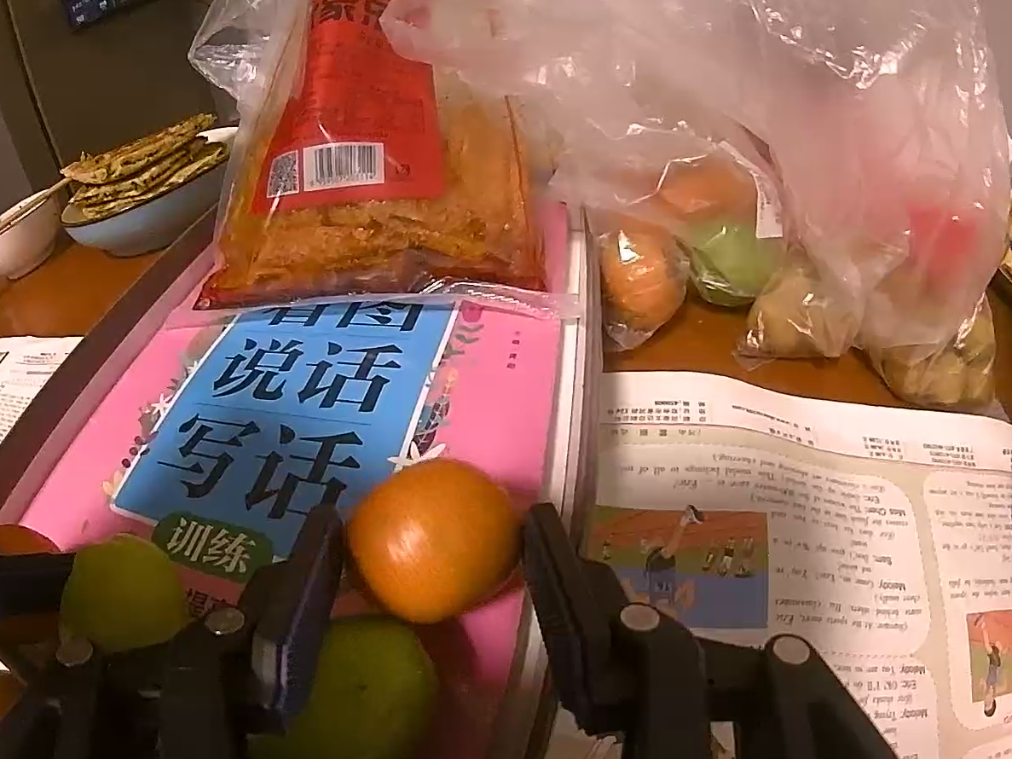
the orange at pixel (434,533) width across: 3.8 cm
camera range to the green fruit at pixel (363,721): 8.9 cm
